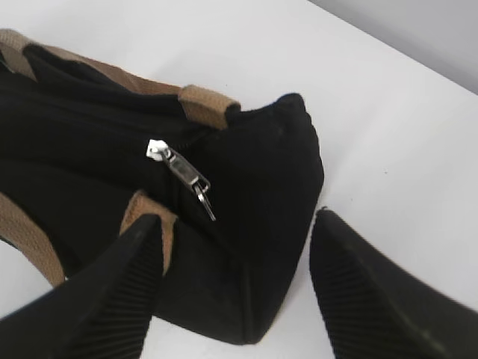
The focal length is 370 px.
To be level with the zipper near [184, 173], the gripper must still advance 5.4 centimeters.
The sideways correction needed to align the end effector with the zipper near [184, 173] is 2.4 centimeters to the left.
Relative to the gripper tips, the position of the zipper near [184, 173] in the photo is higher.
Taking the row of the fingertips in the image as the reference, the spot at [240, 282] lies below it.
